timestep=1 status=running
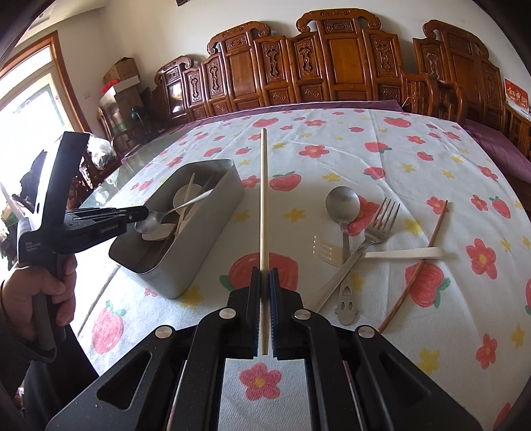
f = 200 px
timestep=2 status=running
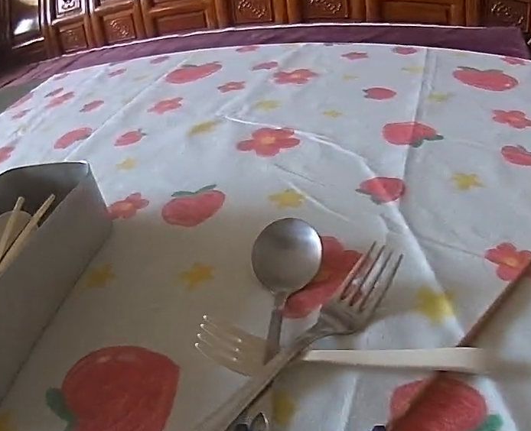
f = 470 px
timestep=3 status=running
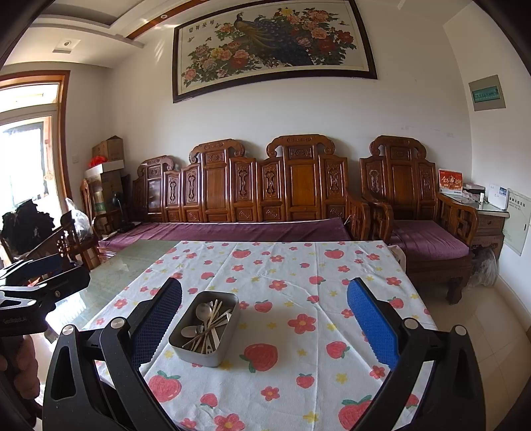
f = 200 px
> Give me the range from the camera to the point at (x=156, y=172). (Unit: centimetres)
Approximately 178.8 centimetres.
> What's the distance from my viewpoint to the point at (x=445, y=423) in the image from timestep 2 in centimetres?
Approximately 18.8 centimetres.
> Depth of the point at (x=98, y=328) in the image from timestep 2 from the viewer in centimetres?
Approximately 27.4 centimetres.
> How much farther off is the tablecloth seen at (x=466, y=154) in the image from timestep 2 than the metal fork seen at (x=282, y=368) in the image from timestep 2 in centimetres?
Approximately 14.2 centimetres.
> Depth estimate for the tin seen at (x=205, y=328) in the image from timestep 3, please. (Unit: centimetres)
Approximately 43.5 centimetres.
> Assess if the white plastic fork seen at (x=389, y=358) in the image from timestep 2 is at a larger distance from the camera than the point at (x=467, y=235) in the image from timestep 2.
No.
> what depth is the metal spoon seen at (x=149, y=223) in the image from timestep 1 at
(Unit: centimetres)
Approximately 25.0 centimetres.
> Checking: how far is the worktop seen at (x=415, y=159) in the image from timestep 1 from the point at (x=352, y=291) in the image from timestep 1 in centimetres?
Approximately 28.0 centimetres.
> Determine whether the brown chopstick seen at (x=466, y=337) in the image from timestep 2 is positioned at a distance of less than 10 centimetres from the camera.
No.
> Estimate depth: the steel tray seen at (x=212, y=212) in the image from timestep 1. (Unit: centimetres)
Approximately 24.3 centimetres.
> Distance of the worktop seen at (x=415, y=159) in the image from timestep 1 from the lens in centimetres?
Approximately 27.6 centimetres.
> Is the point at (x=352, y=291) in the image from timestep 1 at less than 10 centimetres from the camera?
No.
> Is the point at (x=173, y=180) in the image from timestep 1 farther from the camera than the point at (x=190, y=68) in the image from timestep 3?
No.
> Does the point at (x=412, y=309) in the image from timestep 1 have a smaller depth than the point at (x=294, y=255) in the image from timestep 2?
Yes.
